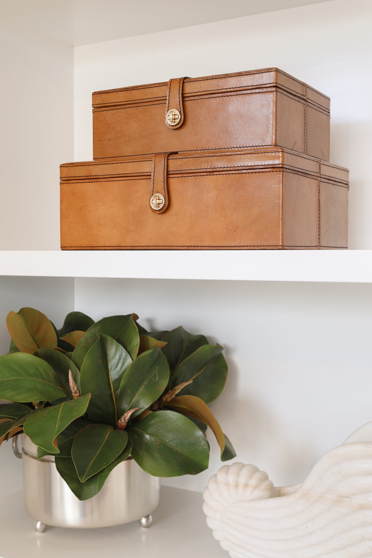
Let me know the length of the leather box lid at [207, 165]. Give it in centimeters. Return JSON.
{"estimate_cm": 35.3}
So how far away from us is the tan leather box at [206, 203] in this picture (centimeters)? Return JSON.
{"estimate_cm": 98.5}
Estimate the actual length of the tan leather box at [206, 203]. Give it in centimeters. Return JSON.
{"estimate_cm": 35.5}
